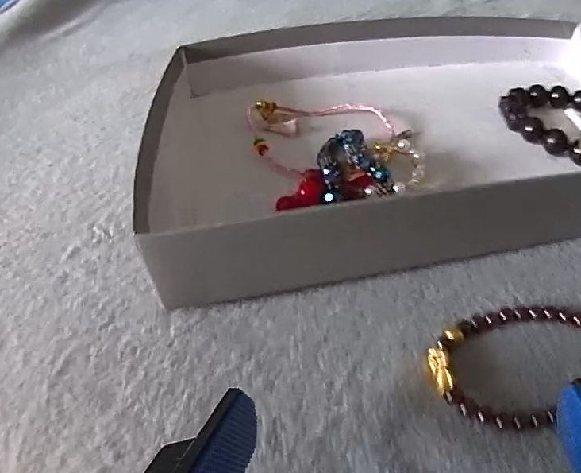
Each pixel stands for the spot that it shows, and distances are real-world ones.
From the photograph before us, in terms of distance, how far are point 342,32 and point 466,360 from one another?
232mm

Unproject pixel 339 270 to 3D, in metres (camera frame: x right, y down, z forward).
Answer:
(0.017, 0.012, 0.170)

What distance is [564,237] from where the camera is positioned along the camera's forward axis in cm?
17.7

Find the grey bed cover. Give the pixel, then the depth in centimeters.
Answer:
(13, 339), 17.3 centimeters

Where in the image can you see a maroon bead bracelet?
[536,370]

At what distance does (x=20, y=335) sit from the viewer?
174 mm

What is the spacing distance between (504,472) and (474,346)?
0.149 feet

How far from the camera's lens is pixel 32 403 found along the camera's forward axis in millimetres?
151

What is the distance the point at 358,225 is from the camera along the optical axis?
0.156 m

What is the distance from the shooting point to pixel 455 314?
0.524 ft

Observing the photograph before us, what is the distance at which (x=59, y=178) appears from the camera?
25.5cm

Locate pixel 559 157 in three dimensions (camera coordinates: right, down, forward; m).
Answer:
(0.137, -0.043, 0.223)

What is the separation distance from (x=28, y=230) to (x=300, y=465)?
0.585 ft

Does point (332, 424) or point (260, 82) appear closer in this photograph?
point (332, 424)

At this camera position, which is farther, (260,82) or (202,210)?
(260,82)

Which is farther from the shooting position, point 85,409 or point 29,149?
point 29,149

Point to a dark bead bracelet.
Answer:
(568, 116)

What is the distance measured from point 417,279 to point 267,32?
19.9cm

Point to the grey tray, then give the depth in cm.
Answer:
(449,227), 16.3 cm

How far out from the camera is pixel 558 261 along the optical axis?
0.171 metres

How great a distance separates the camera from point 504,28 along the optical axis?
30.3 cm
